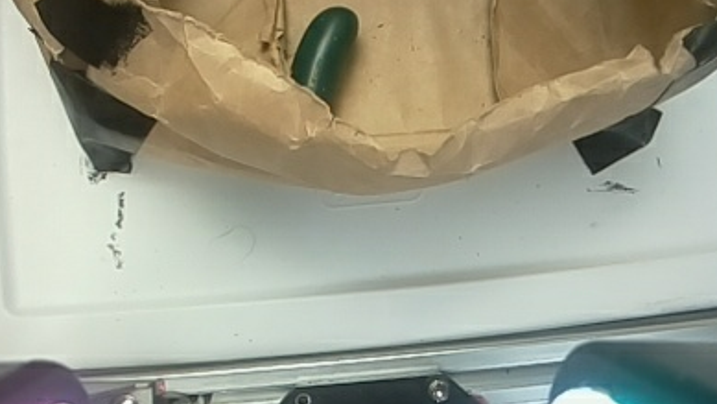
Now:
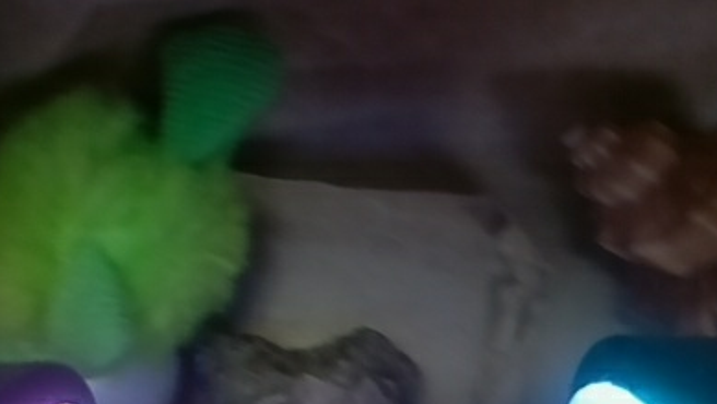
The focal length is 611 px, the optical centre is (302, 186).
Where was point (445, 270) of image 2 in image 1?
out of view
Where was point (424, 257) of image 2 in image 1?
out of view
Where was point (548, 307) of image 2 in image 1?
out of view
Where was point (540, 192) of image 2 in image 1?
out of view
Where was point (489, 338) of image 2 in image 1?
out of view
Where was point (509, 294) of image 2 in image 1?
out of view
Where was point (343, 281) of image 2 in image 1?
out of view
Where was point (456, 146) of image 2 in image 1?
out of view
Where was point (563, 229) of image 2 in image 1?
out of view
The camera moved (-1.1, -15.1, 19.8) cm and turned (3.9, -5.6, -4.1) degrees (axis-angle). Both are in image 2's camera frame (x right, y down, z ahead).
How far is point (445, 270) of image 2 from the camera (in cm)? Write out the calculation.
In image 1: out of view, so can't triangulate
Depth ≈ 11.4 cm
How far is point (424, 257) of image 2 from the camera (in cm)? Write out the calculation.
In image 1: out of view, so can't triangulate
Depth ≈ 11.4 cm
